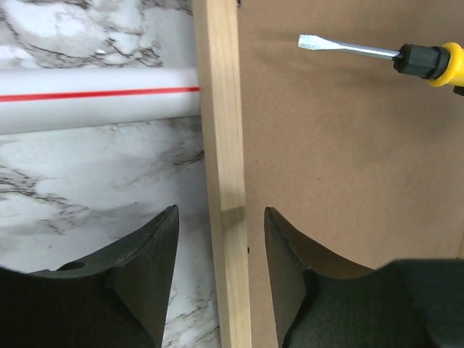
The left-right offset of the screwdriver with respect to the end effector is 100 mm right.
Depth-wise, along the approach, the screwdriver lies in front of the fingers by 40 mm.
